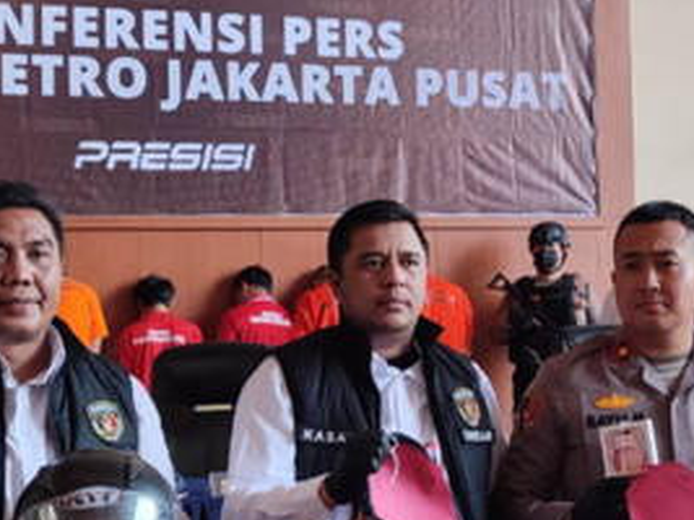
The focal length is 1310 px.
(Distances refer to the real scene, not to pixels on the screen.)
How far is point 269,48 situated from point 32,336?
17.4 feet

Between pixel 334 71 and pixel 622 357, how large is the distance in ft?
16.9

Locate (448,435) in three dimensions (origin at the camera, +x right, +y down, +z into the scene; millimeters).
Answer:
(158, 273, 2038)

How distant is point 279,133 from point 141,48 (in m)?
0.83

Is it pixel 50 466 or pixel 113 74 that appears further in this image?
pixel 113 74

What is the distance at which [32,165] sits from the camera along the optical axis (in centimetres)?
669

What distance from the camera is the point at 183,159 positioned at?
6893mm

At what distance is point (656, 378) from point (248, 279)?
482 cm

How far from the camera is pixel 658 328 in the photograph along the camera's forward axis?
2.03m

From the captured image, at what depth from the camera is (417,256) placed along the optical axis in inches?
81.3

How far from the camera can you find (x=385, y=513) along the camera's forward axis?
1.80 metres

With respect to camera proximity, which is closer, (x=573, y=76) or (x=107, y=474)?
(x=107, y=474)

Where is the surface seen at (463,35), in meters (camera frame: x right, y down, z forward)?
(0.65, -1.25, 7.27)

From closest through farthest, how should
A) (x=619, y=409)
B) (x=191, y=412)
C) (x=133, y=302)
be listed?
(x=619, y=409) < (x=191, y=412) < (x=133, y=302)

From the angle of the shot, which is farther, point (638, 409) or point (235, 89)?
point (235, 89)

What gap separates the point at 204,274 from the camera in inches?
272

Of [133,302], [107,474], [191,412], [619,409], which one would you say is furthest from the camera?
[133,302]

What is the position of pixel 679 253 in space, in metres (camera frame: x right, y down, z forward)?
(0.52, -0.01, 2.01)

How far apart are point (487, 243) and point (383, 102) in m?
0.97

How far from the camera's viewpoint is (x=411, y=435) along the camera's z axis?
6.70 feet

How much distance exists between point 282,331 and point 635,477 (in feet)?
15.9

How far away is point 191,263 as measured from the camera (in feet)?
22.6

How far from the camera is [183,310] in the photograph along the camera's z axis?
6870mm
